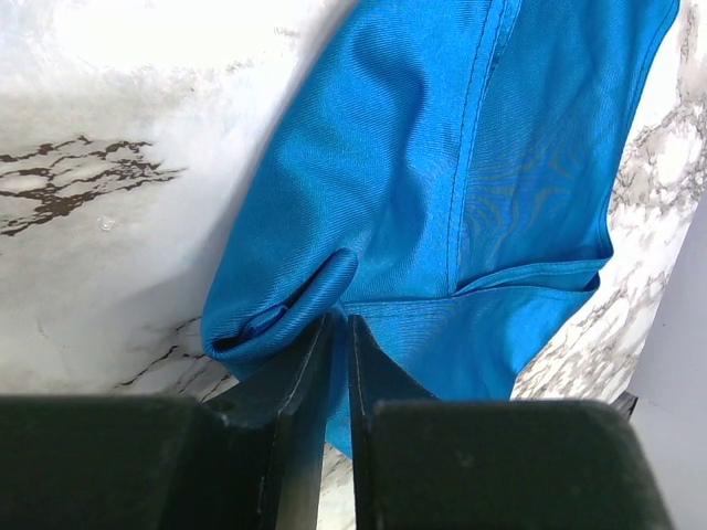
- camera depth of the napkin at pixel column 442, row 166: 16.9 cm.
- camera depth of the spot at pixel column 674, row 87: 30.3 cm.
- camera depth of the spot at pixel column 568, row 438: 3.2 cm.
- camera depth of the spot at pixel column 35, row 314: 9.8 cm.
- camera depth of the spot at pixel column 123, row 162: 9.9 cm.
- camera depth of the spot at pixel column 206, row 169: 11.2 cm.
